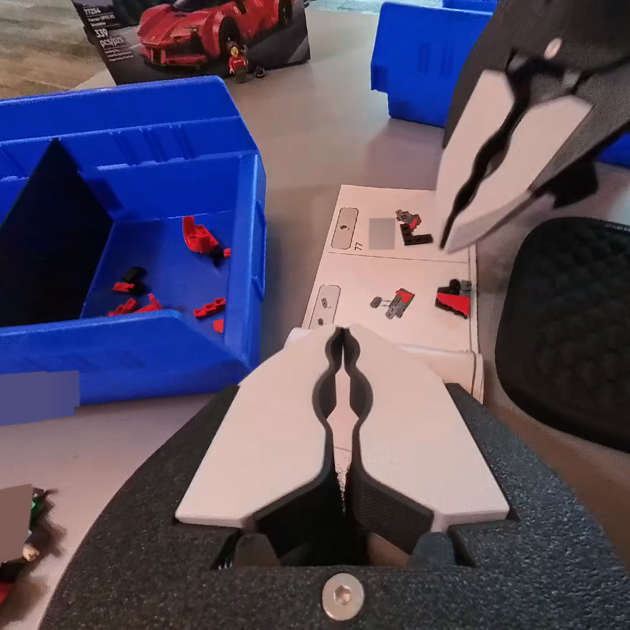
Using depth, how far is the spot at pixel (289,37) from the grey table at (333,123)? It comes to 175 millimetres.
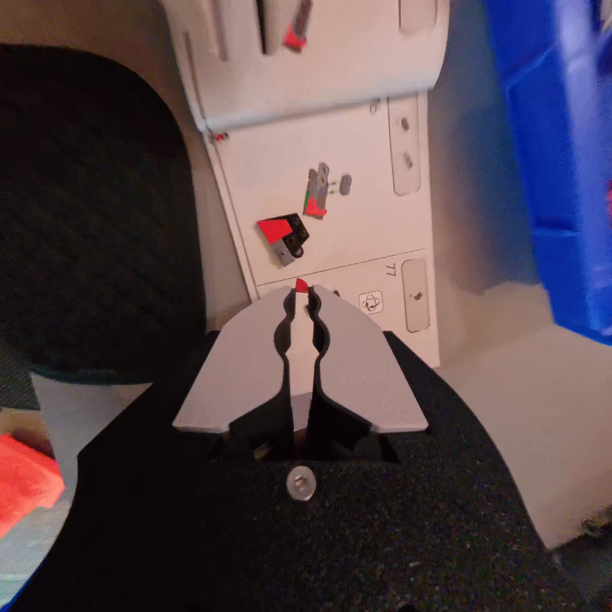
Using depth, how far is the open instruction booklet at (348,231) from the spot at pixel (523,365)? It comes to 180 millimetres.
